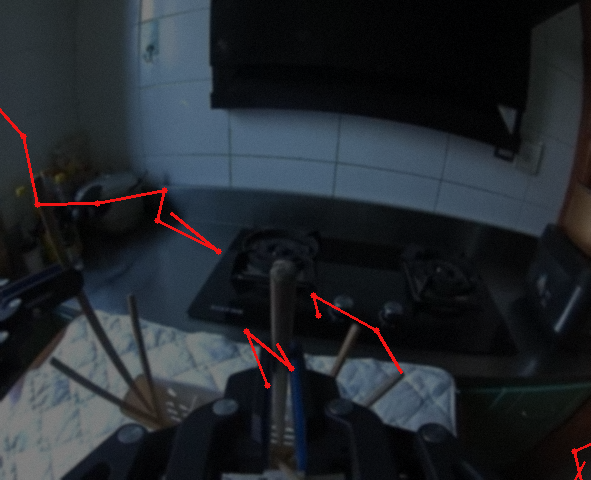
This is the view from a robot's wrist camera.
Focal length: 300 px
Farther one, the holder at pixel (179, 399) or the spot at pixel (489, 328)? the spot at pixel (489, 328)
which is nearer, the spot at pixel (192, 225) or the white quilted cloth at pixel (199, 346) the white quilted cloth at pixel (199, 346)
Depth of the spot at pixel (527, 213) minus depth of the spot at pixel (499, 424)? 11.6 inches
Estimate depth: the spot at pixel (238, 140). 35.3 inches
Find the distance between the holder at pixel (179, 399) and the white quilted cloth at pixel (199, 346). 8.3 inches
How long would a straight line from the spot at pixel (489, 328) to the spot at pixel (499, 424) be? 10.3 inches
